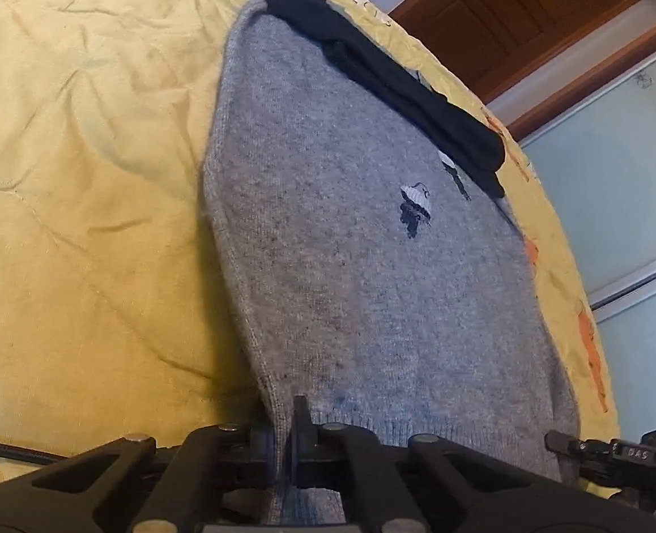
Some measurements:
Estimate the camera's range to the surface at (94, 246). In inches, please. Looks like 5.2 inches.
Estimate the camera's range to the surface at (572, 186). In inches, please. Looks like 50.4 inches.
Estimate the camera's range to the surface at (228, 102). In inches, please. Looks like 8.4 inches.
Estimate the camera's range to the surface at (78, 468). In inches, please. Looks like 2.7 inches.
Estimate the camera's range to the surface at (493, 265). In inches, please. Looks like 15.6 inches.
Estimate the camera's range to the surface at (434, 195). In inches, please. Looks like 14.4 inches.
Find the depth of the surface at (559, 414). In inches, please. Around 14.6 inches.
